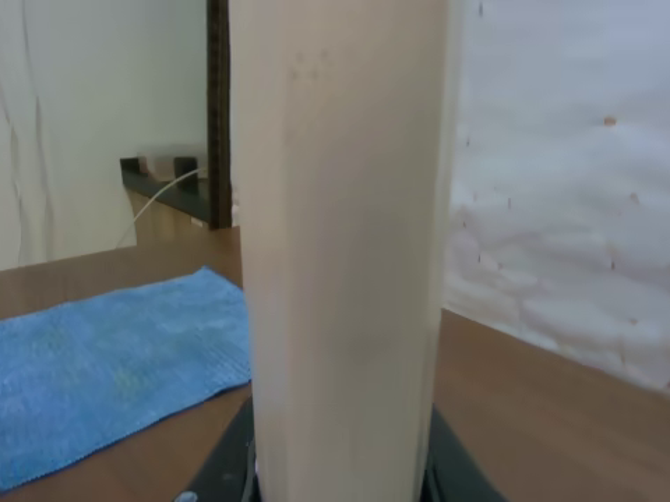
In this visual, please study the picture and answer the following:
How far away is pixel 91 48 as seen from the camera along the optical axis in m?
1.31

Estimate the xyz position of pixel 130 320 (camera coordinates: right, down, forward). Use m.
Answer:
(-0.249, 0.084, 0.555)

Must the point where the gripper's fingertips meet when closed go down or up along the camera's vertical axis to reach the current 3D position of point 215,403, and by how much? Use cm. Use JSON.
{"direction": "down", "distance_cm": 10.6}

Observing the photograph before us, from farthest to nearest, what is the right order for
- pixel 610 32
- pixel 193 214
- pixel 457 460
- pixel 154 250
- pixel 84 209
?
pixel 84 209 → pixel 193 214 → pixel 154 250 → pixel 610 32 → pixel 457 460

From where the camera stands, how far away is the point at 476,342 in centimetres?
51.5

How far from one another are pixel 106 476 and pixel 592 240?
1.558 ft

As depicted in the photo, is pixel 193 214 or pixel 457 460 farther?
pixel 193 214

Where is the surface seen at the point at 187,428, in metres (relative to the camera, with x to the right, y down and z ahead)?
(-0.123, 0.148, 0.378)

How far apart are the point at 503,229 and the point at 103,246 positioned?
1339 millimetres

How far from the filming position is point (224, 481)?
0.241 feet

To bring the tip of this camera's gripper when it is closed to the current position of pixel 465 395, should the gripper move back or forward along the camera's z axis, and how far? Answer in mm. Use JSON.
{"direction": "forward", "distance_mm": 325}

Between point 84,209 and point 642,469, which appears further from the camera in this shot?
point 84,209

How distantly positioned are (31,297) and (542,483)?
64.1cm

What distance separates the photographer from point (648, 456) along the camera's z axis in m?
0.35

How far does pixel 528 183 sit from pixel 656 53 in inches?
6.19

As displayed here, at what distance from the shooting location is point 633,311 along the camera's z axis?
43.6 centimetres

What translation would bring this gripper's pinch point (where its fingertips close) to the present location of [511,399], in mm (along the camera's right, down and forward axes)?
(162, 105, 318)

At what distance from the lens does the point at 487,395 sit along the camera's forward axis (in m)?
0.42

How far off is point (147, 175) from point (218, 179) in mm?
567

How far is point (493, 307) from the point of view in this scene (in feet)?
1.80

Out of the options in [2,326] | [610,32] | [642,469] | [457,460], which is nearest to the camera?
[457,460]

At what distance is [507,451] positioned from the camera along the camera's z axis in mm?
357

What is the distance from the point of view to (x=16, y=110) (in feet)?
4.07

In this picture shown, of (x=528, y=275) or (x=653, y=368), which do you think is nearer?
(x=653, y=368)

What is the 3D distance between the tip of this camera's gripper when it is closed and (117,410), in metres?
0.37

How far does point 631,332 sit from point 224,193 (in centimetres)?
79.1

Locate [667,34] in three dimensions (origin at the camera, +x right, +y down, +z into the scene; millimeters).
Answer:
(285, -186, 390)
